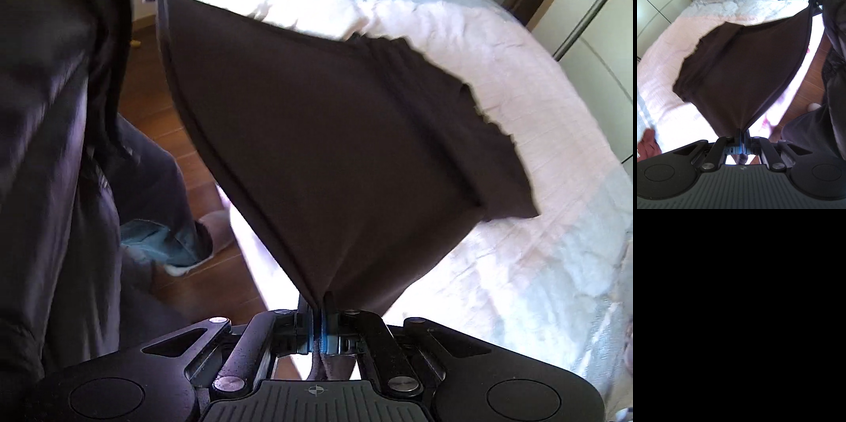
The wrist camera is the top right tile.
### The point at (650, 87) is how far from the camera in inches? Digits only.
28.4

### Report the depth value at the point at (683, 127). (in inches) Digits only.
19.0

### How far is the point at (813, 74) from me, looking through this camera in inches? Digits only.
31.1

